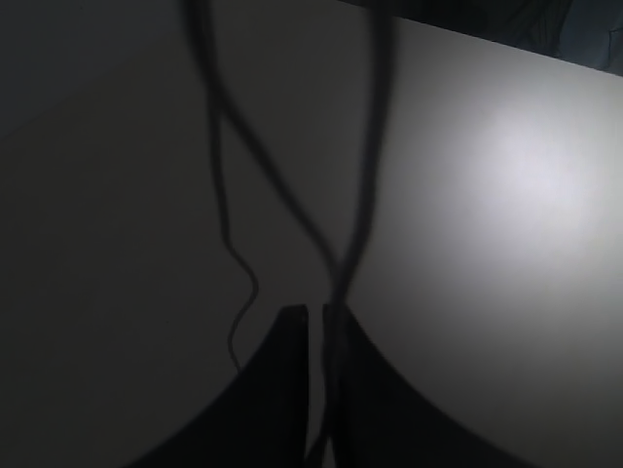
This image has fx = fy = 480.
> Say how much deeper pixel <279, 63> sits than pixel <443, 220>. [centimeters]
17.0 cm
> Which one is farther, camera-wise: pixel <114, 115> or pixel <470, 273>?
pixel <114, 115>
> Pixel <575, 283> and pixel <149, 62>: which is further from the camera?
pixel <149, 62>
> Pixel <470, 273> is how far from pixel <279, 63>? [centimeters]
35.8 cm
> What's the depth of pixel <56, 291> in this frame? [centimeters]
35.8 cm
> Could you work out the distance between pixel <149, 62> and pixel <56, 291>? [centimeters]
33.0 cm
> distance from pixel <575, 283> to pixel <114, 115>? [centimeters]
46.5 cm
